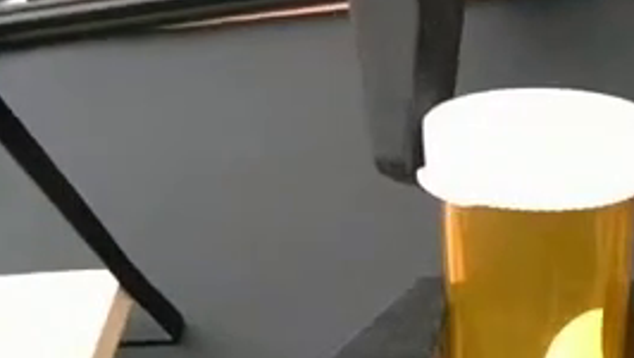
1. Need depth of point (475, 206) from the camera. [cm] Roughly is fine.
8 cm.
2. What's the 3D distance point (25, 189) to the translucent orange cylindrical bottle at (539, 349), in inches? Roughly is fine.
15 in.
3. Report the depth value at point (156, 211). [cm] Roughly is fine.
40 cm.
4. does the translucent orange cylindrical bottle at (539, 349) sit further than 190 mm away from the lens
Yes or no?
No.
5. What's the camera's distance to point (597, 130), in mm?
84 mm.
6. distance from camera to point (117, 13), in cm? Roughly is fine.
50 cm.
